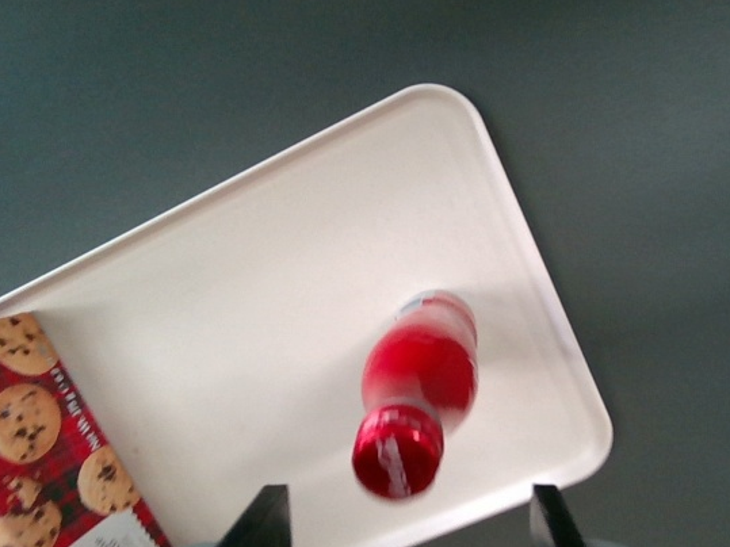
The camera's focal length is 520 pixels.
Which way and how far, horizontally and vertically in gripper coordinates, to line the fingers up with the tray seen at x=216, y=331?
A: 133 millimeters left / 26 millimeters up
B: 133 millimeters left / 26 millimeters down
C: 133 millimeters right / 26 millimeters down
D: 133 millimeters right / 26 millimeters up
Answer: A: 133 millimeters left / 26 millimeters up
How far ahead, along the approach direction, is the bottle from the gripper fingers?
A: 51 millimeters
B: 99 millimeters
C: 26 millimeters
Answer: A: 51 millimeters
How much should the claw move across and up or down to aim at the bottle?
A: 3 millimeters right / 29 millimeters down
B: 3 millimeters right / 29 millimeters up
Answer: B: 3 millimeters right / 29 millimeters up
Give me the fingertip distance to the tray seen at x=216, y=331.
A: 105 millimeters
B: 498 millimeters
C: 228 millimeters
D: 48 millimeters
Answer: C: 228 millimeters
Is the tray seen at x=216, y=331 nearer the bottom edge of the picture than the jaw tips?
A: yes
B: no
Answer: B: no
